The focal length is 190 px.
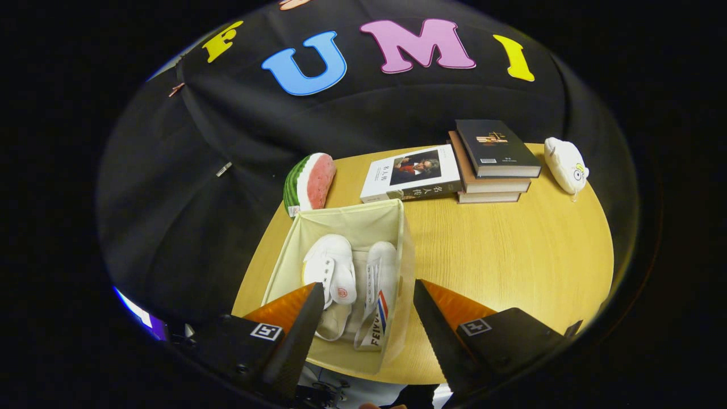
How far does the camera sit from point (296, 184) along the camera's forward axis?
551mm

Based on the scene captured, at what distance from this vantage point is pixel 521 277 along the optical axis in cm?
25.6

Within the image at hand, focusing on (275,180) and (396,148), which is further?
(275,180)

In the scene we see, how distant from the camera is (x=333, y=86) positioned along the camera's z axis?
566 millimetres

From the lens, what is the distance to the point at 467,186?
14.68 inches

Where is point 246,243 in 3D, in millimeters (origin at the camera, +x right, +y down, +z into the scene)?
(-768, 227, 977)

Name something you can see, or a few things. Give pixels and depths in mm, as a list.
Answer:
- open storage box [284, 258]: 286 mm

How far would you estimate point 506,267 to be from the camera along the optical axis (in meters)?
0.28

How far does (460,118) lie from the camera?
59.7cm

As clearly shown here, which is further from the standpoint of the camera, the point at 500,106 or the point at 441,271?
the point at 500,106

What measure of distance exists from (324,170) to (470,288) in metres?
0.56

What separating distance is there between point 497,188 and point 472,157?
0.10m

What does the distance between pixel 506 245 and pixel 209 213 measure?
129.8 centimetres

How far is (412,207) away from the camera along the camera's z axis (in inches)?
18.47

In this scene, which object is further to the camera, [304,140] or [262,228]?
[262,228]

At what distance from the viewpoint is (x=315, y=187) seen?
0.57 meters

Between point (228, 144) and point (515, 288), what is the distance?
4.475 ft

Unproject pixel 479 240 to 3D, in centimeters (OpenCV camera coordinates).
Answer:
(23.8, 7.1, 35.0)
